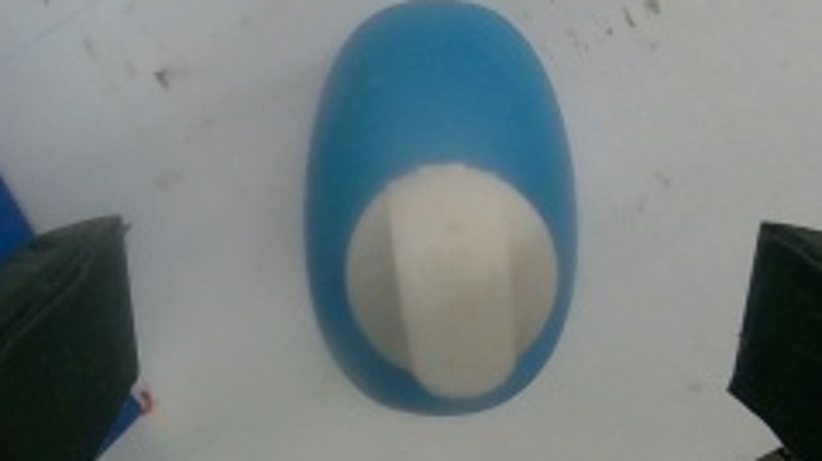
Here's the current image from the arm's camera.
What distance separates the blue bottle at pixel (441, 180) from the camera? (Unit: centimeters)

~11.5 centimeters

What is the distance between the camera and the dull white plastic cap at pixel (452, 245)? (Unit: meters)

~0.108 meters

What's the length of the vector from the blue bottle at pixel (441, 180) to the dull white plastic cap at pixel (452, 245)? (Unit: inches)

~0.5 inches

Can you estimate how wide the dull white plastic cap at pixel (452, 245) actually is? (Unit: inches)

~1.3 inches

